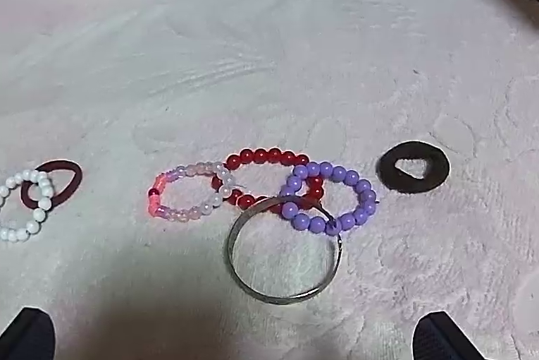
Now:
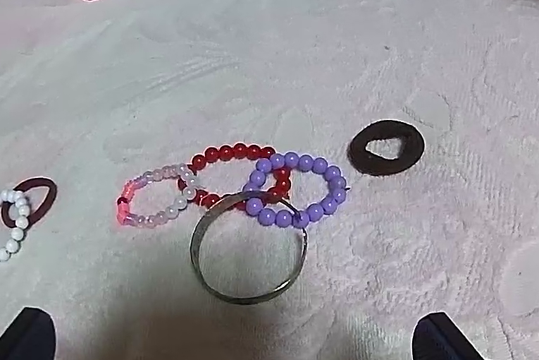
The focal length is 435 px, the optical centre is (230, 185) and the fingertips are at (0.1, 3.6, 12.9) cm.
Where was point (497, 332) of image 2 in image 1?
[509, 347]
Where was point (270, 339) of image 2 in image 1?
[302, 338]
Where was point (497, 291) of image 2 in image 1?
[511, 309]
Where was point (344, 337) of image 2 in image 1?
[373, 341]
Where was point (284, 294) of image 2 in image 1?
[317, 297]
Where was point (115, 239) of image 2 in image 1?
[144, 229]
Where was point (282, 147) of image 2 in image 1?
[316, 156]
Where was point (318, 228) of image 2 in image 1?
[349, 236]
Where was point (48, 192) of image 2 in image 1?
[73, 176]
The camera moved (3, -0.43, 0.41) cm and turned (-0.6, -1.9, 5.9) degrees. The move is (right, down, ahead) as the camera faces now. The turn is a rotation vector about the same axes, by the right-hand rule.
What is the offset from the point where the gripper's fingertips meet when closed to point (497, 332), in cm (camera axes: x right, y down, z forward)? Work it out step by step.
In image 1: (509, 347)
Lens distortion: too large to triangulate
Depth: about 16.6 cm
Right of the camera: about 12.4 cm
Down from the camera: about 6.8 cm
From the fingertips = (right, down, depth) - fingertips = (12.4, 6.8, 16.6) - (0.1, 3.6, 12.9) = (12.3, 3.2, 3.7) cm
If I closed now, would that point be between the fingertips? no
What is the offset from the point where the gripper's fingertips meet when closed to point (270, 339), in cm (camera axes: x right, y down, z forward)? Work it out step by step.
In image 1: (302, 338)
Lens distortion: small
Without the rotation = (302, 338) rotated by (0.6, 1.9, -5.9) degrees = (332, 325)
Shift in x = 332 - 270 = 62 px
Pixels from centre = 332 - 230 = 102 px
Depth = (focal length * move right - pixels from centre * move ahead) / shift = (435 * 3 - 102 * 0.41) / 62 = (1305 - 41.82) / 62 = 1263.18 / 62 = 20.4 cm
Right of the camera: about 2.0 cm
Down from the camera: about 7.5 cm
From the fingertips = (right, down, depth) - fingertips = (2.0, 7.5, 20.4) - (0.1, 3.6, 12.9) = (1.9, 3.9, 7.5) cm
If I closed now, would that point be between the fingertips? no
